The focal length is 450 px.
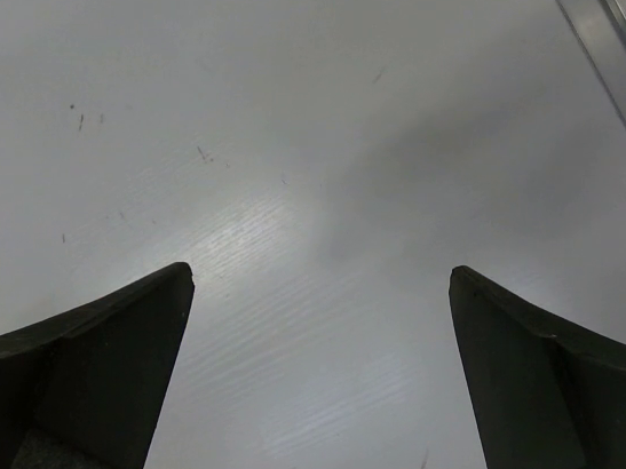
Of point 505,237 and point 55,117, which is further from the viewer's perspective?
point 55,117

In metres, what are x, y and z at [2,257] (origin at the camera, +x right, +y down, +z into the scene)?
(-0.218, 0.016, 0.325)

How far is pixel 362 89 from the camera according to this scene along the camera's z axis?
0.900 feet

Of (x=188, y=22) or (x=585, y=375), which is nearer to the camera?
(x=585, y=375)

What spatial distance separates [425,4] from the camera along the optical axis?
26.1 centimetres

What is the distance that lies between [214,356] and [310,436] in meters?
0.087

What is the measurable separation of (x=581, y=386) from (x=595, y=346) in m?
0.016

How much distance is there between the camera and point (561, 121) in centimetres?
26.2

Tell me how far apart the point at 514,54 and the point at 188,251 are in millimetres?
242

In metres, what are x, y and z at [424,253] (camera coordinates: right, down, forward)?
(0.071, 0.012, 0.286)

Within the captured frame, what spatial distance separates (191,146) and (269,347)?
0.469 ft

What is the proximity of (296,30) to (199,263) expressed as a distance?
6.43 inches

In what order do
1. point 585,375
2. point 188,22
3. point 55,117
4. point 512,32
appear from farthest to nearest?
point 55,117, point 188,22, point 512,32, point 585,375

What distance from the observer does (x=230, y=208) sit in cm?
29.7

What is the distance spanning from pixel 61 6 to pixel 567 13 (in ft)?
1.037

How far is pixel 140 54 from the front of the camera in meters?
0.289

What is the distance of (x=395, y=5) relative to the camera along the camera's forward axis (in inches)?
10.38

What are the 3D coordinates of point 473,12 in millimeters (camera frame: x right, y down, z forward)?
(96, -134, 259)

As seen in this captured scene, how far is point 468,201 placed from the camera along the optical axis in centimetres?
27.7

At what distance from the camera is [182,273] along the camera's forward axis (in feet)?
0.476

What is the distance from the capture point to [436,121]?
0.891ft

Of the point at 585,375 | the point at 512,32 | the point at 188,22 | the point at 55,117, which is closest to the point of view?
the point at 585,375
